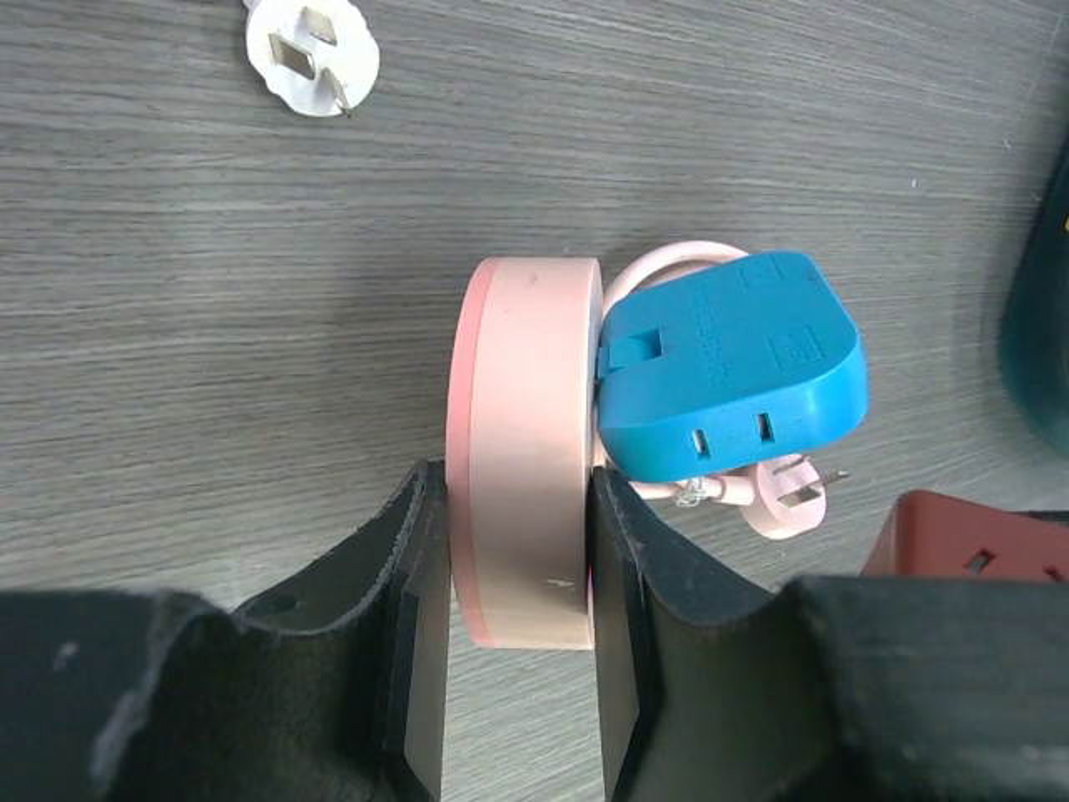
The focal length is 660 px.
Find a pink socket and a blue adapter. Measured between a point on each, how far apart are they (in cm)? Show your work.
Pink socket: at (521, 376), depth ≈ 12.9 cm
Blue adapter: at (732, 368), depth ≈ 13.3 cm
Gap across the image ≈ 4.3 cm
Depth gap = 13.3 − 12.9 = 0.4 cm
Straight-line distance = √(gap across the image² + depth gap²) = √(4.3² + 0.4²) = 4.3 cm
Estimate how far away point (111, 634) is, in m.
0.033
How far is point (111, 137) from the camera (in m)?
0.165
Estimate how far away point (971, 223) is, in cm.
37.1
